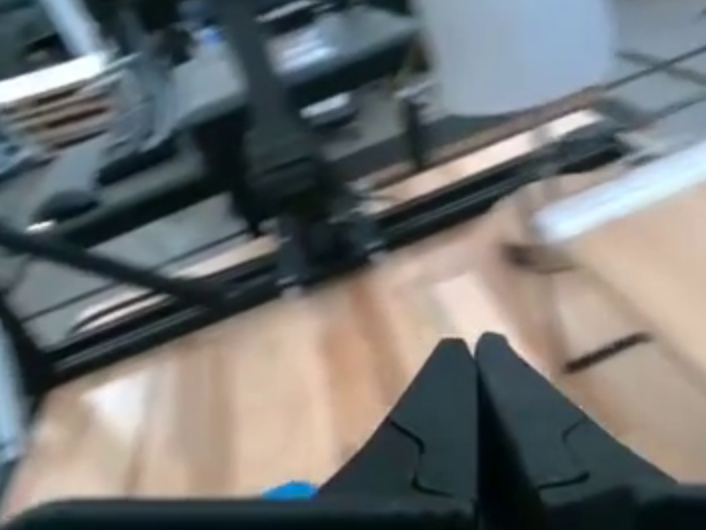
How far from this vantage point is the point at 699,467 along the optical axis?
39.0cm

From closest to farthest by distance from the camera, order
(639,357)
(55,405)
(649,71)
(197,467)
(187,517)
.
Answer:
(187,517) → (639,357) → (197,467) → (55,405) → (649,71)

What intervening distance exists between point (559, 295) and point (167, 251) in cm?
65.9

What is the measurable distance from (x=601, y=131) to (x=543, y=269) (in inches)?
10.92

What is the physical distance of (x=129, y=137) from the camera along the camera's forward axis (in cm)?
118.8

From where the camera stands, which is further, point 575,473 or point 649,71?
point 649,71

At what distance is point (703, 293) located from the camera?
29.8 cm

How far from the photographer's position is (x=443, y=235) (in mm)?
745

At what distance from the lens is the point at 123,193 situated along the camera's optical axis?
1046mm

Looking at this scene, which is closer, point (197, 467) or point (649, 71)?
point (197, 467)

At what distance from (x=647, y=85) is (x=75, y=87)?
7.773ft

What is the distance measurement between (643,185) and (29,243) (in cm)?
60.6

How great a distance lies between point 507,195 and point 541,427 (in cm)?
72.2

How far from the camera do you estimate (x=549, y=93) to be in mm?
582

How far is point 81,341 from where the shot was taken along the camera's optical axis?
78.4cm

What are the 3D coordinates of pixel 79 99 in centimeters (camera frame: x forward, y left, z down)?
(280.9, 115.2, -70.3)

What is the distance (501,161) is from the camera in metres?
0.838

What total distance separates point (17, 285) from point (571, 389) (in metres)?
0.625

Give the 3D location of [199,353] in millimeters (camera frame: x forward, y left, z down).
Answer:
(714, 164, 95)

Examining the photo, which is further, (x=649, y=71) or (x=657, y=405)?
(x=649, y=71)

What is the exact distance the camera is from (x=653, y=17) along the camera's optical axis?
3.159 meters

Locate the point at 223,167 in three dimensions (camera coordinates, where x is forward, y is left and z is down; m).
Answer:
(1.016, 0.198, -0.151)

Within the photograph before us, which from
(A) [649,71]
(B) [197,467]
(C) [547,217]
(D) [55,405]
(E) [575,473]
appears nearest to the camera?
(E) [575,473]
